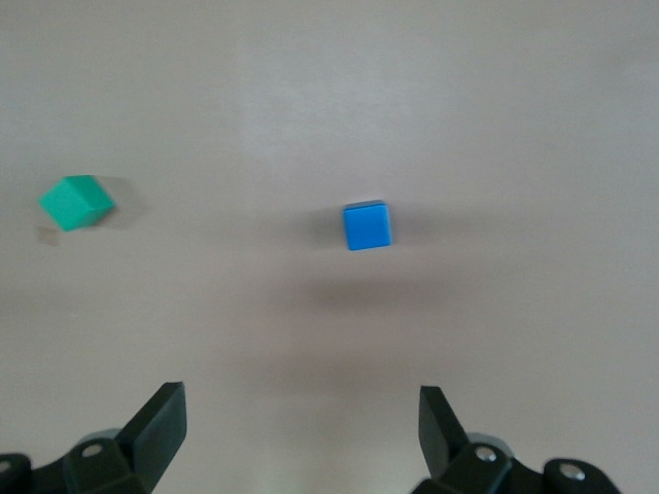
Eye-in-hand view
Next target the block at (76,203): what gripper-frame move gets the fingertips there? 29.2cm left; 7.8cm up; 32.4cm forward.
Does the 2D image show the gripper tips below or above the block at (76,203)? Below.
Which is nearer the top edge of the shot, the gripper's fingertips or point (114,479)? The gripper's fingertips.
